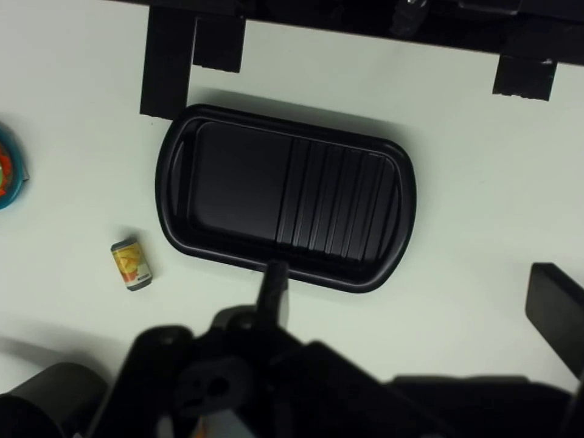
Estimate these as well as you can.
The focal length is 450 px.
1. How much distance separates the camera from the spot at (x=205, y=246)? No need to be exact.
roughly 45 cm
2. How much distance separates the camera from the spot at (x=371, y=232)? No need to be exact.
roughly 44 cm
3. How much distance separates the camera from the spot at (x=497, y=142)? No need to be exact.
roughly 40 cm
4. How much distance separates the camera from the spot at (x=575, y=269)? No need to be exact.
roughly 41 cm
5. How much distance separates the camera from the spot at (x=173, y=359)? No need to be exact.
roughly 10 cm
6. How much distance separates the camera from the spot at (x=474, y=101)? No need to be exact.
roughly 40 cm
